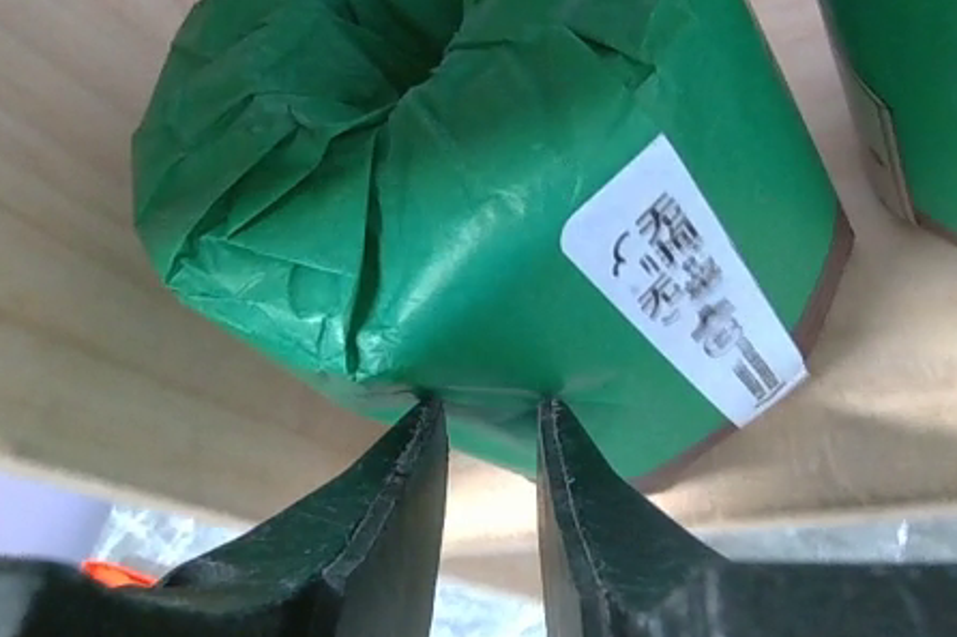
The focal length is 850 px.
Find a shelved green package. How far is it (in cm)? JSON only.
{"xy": [486, 41], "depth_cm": 12.2}
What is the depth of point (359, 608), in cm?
8.3
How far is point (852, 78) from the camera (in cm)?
15.8
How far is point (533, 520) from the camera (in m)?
0.213
